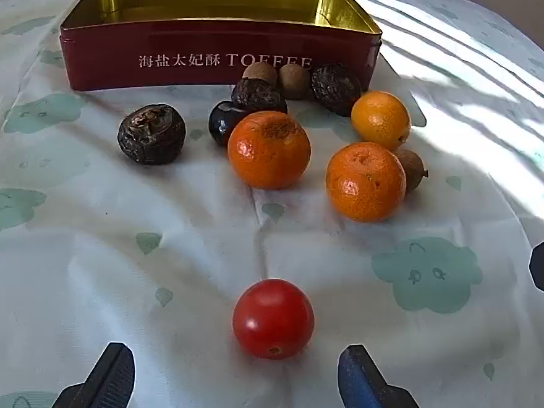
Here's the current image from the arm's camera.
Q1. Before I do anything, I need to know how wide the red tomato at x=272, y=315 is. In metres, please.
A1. 0.030 metres

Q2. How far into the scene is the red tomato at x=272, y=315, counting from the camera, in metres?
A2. It's 0.132 metres away.

